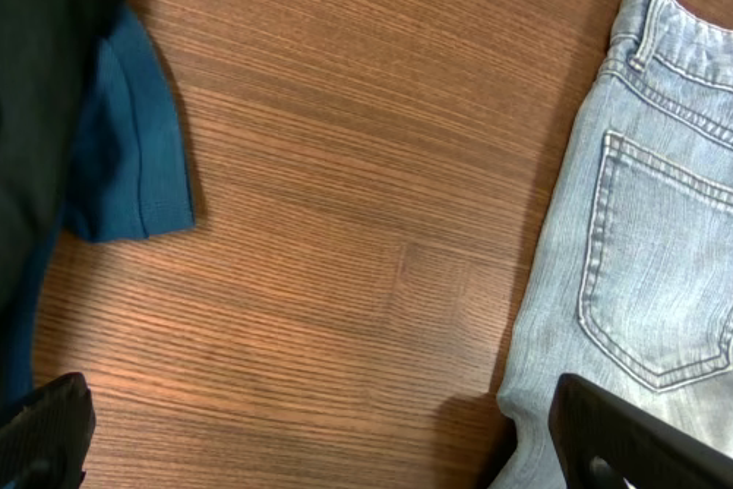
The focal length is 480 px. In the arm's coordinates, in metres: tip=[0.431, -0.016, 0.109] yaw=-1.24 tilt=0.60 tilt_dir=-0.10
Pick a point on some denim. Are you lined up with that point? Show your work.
Denim: at (654, 315)
Going straight down, the gripper lands at: (247, 326)
Offset right in the picture ≈ 0.241 m
Offset up in the picture ≈ -0.001 m
Picture right, in the arm's axes = (cos(yaw), sin(yaw)) = (cos(-1.24), sin(-1.24)) = (0.325, -0.946)
Picture up, in the arm's axes = (-sin(yaw), cos(yaw)) = (0.946, 0.325)
Move = offset right × picture right + offset up × picture up = 0.241 × (0.325, -0.946) + (-0.001) × (0.946, 0.325) = (0.077, -0.228) m
Target = tip + move = (0.431, -0.016) + (0.077, -0.228) = (0.508, -0.244) m
Distance to move = √(0.077² + (-0.228)²) = 0.241 m
Lined up (within 0.02 m)? 0.241 ≥ 0.02, so no
